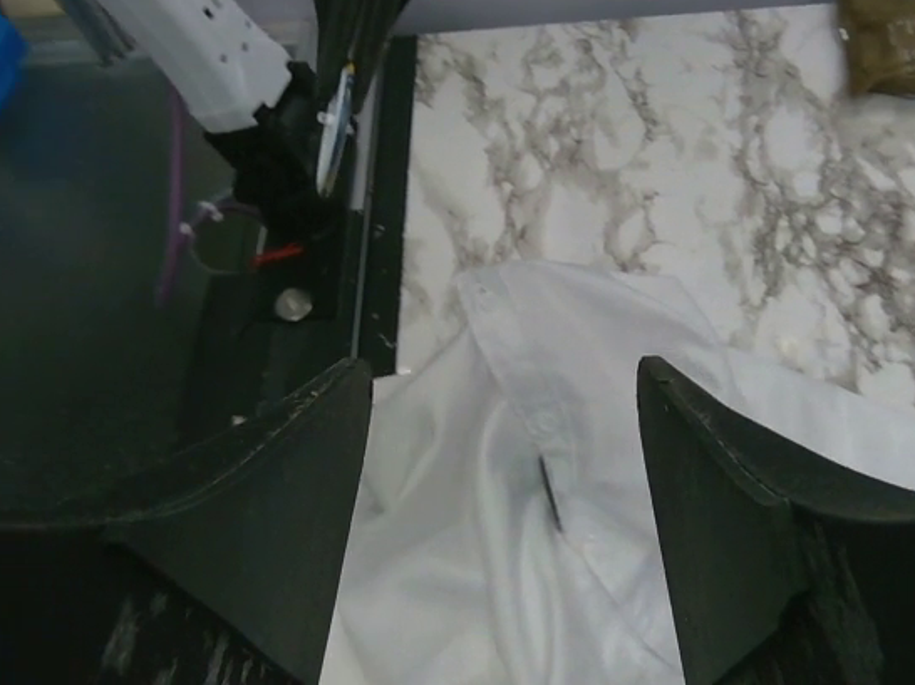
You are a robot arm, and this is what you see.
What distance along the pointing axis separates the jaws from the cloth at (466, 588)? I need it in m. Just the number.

0.027

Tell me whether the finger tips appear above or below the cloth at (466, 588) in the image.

above

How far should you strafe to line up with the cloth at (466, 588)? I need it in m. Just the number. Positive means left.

+0.029

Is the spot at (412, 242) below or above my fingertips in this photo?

above

